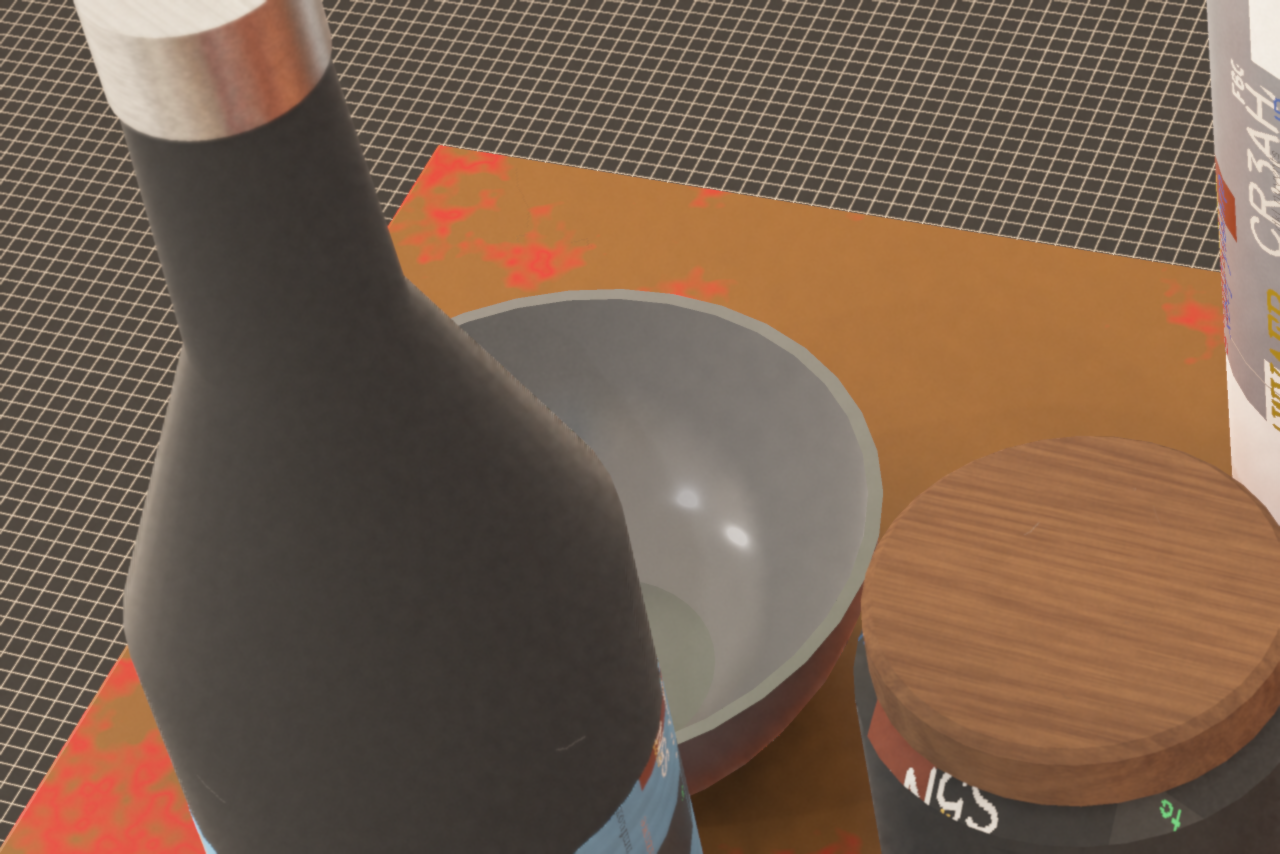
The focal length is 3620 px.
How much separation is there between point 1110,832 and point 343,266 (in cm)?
19.9

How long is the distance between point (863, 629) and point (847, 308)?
20.8cm

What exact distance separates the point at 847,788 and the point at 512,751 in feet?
0.734

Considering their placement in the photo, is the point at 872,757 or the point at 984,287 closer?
the point at 872,757

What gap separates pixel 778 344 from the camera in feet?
2.458

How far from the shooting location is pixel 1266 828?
2.055ft

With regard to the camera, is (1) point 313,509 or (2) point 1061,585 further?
(2) point 1061,585

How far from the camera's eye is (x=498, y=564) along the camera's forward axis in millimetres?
508

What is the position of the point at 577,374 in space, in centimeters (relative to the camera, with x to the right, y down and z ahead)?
(-1.3, -1.1, 77.7)

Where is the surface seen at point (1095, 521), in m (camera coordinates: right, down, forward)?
(0.080, 0.017, 0.636)

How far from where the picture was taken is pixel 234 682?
511 mm

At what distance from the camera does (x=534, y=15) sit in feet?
7.227

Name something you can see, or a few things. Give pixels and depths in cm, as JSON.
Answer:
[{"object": "jar", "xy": [1075, 658], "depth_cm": 61.5}]

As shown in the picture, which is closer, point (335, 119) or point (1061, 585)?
point (335, 119)

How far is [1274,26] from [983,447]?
166 millimetres

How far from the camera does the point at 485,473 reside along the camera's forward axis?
0.506 m

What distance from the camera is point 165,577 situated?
0.515 m

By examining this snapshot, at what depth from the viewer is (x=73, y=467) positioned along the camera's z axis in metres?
1.990
